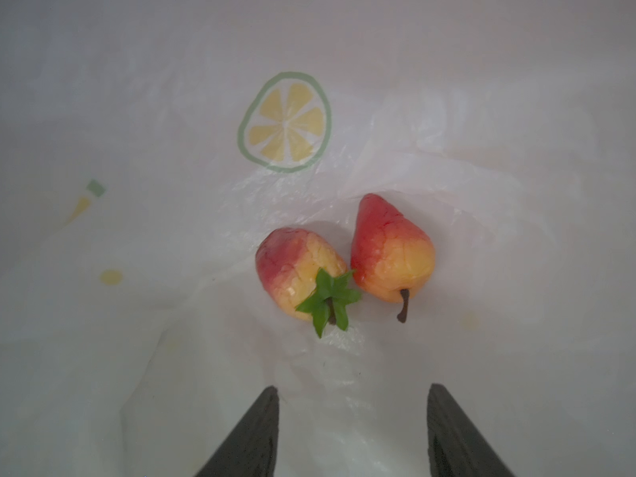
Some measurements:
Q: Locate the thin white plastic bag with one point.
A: (103, 123)
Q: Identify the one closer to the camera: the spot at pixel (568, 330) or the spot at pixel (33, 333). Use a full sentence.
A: Of the spot at pixel (568, 330) and the spot at pixel (33, 333), nearest the camera position is the spot at pixel (568, 330).
